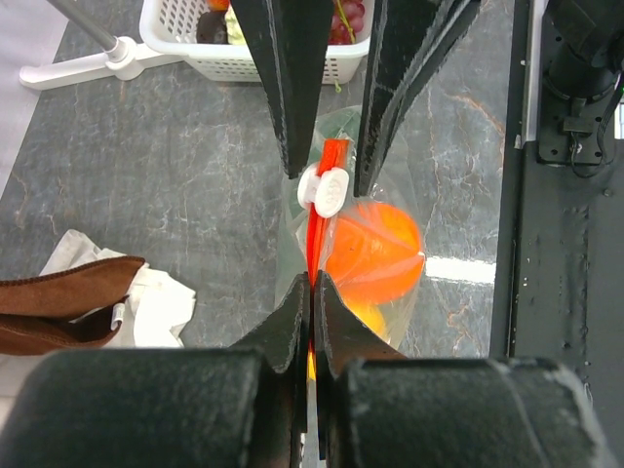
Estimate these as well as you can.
Q1. Please find the distance between the white slider and the gripper's fingertips. (in cm) A rough figure will do.
A1. 5 cm.

